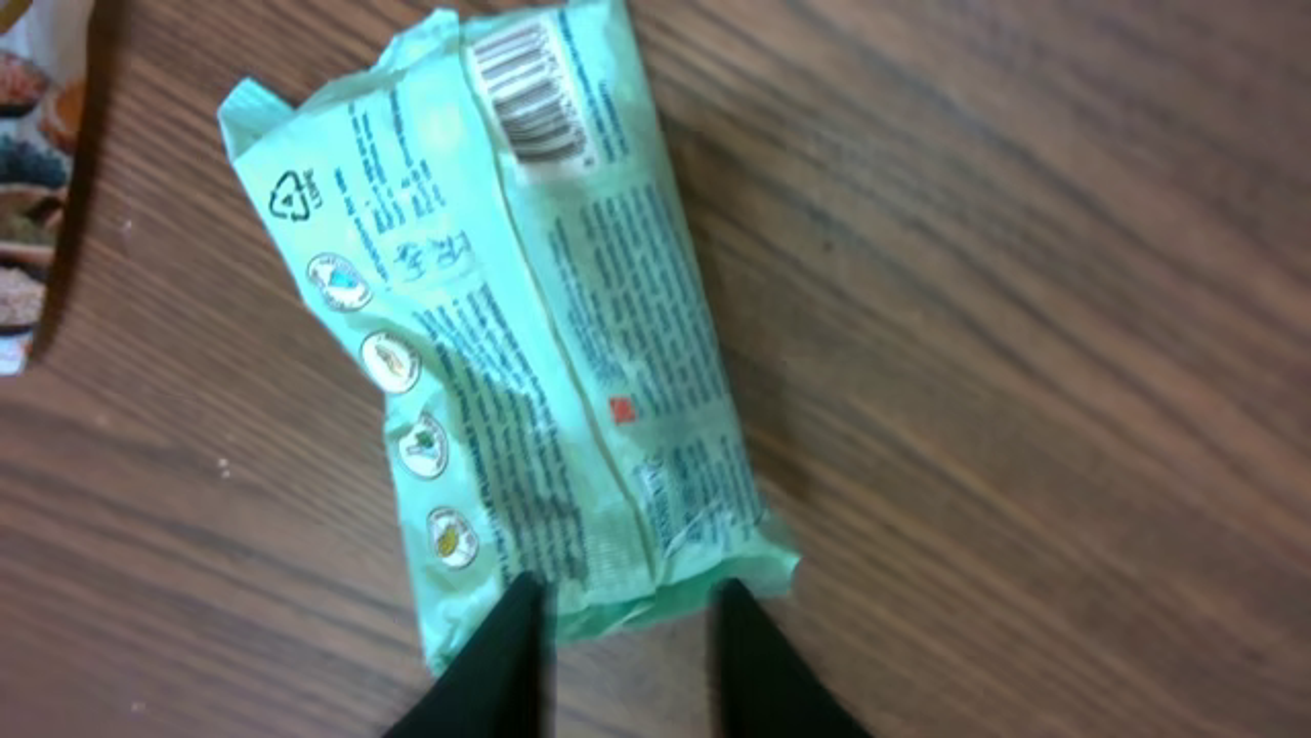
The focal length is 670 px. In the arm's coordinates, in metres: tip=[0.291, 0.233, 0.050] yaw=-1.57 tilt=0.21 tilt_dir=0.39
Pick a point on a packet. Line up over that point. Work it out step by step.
Packet: pixel (461, 191)
Where the gripper would land: (663, 511)
Gap right in the picture ≈ -0.037 m
Gap up in the picture ≈ 0.058 m
Picture right, in the arm's axes = (cos(yaw), sin(yaw)) = (cos(-1.57), sin(-1.57)) = (0.001, -1.000)
Picture up, in the arm's axes = (-sin(yaw), cos(yaw)) = (1.000, 0.001)
Move = gap right × picture right + gap up × picture up = -0.037 × (0.001, -1.000) + 0.058 × (1.000, 0.001) = (0.058, 0.037) m
New position = tip + move = (0.291, 0.233) + (0.058, 0.037) = (0.349, 0.270) m
Length of the move = √(0.058² + 0.037²) = 0.069 m
Lined up to begin with (within 0.02 m)? 0.069 ≥ 0.02, so no
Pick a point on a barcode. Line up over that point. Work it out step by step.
Barcode: pixel (517, 58)
Where the gripper would land: (663, 511)
Gap right in the picture ≈ -0.027 m
Gap up in the picture ≈ 0.081 m
Picture right, in the arm's axes = (cos(yaw), sin(yaw)) = (cos(-1.57), sin(-1.57)) = (0.001, -1.000)
Picture up, in the arm's axes = (-sin(yaw), cos(yaw)) = (1.000, 0.001)
Move = gap right × picture right + gap up × picture up = -0.027 × (0.001, -1.000) + 0.081 × (1.000, 0.001) = (0.081, 0.027) m
New position = tip + move = (0.291, 0.233) + (0.081, 0.027) = (0.372, 0.260) m
Length of the move = √(0.081² + 0.027²) = 0.085 m
Lined up to begin with (within 0.02 m)? 0.085 ≥ 0.02, so no
